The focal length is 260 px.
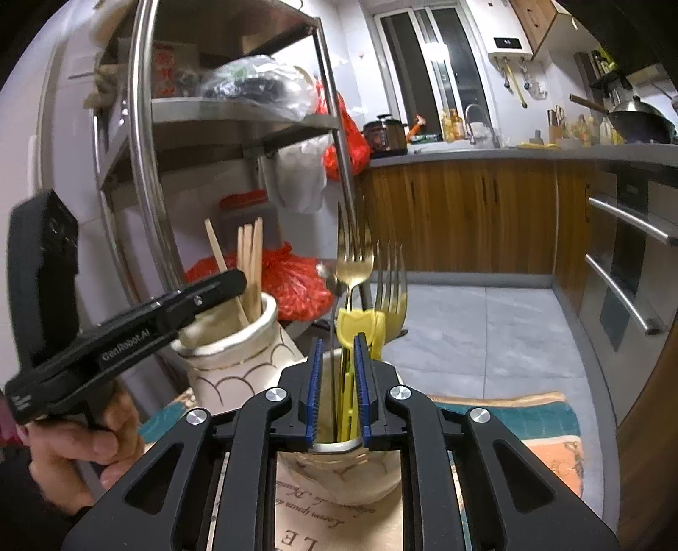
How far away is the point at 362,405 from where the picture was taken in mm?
74

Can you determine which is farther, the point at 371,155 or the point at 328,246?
the point at 371,155

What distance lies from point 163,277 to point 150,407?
1.719 feet

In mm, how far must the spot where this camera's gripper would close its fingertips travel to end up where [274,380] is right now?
56

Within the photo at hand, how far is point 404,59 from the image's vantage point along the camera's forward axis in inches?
60.40

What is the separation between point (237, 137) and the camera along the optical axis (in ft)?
1.918

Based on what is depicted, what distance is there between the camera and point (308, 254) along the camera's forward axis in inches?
46.49

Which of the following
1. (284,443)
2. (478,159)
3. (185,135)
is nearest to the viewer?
(284,443)

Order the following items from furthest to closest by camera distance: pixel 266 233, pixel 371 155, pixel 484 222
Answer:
pixel 371 155 → pixel 484 222 → pixel 266 233

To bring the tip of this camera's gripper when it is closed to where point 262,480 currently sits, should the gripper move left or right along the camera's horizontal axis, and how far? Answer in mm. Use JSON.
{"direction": "left", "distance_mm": 18}

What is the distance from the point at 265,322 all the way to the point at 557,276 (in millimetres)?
1540

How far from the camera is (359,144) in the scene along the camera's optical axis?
4.081 feet

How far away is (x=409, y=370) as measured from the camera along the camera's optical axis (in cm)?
95.6

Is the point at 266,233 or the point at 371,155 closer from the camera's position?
the point at 266,233

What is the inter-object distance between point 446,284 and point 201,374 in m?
1.548

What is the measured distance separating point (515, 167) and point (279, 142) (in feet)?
3.789

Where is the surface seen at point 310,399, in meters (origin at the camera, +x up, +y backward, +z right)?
(-0.038, -0.077, -0.009)

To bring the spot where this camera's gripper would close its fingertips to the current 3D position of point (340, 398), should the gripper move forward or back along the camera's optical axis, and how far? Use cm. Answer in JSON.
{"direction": "forward", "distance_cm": 2.3}

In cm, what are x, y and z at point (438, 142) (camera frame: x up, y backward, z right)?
(103.3, -166.7, 74.7)

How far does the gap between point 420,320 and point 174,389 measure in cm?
110.1

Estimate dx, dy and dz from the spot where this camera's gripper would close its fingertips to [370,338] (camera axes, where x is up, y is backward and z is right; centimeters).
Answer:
(0.2, -2.1, 1.7)

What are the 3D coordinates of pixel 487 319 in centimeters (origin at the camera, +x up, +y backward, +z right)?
(-19.1, -112.4, 72.2)

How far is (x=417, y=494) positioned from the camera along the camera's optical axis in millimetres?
39

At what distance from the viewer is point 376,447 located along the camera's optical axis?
0.215 feet

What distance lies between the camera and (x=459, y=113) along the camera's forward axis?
5.087ft

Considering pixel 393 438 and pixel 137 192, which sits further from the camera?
pixel 137 192

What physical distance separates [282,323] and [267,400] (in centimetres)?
44.7
